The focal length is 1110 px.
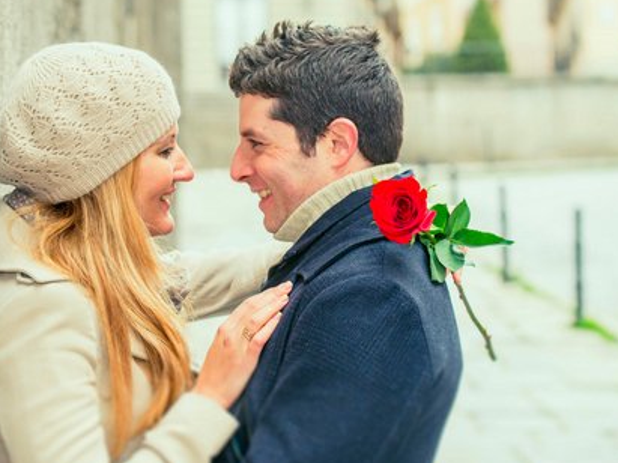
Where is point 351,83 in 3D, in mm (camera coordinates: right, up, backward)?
(79, 279, -2101)

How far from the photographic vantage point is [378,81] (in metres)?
2.12

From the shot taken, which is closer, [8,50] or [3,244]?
[3,244]

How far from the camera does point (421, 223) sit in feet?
6.38

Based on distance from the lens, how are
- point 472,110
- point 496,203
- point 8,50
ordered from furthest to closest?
point 472,110, point 496,203, point 8,50

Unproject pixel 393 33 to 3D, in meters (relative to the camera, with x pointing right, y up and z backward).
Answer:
(3.54, 8.34, -47.23)

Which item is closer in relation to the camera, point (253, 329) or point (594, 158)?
point (253, 329)

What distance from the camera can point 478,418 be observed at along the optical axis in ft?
20.1

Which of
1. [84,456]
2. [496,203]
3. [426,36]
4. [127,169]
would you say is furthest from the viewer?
[426,36]

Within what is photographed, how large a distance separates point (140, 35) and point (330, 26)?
237 inches

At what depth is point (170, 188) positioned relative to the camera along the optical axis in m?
2.10

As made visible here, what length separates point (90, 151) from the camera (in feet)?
6.29

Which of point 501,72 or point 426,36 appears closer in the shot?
point 501,72

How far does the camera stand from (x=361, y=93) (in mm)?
2108

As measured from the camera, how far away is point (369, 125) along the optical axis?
7.00ft

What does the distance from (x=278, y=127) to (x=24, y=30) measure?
42.9 inches

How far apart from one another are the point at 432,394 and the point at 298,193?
0.57m

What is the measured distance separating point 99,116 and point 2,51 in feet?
2.29

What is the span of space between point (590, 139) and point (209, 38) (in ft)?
31.1

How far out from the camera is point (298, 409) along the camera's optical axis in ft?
5.72

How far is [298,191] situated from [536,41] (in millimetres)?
40768

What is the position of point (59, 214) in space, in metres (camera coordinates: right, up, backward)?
(-0.46, 0.03, -2.01)

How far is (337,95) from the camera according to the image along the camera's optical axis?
2.11 m
